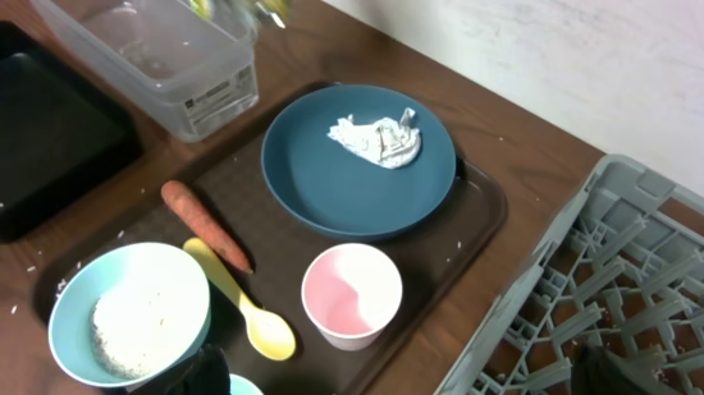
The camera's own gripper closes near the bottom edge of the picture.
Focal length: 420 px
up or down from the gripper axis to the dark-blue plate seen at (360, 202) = down
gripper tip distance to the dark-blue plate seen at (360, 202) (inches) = 14.4
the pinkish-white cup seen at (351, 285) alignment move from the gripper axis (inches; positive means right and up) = (-1.5, -5.2)
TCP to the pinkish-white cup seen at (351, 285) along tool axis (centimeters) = 24.9
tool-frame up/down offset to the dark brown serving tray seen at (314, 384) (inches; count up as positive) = -7.9
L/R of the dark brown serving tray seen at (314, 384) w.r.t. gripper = left
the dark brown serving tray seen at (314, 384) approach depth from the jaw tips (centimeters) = 19.7
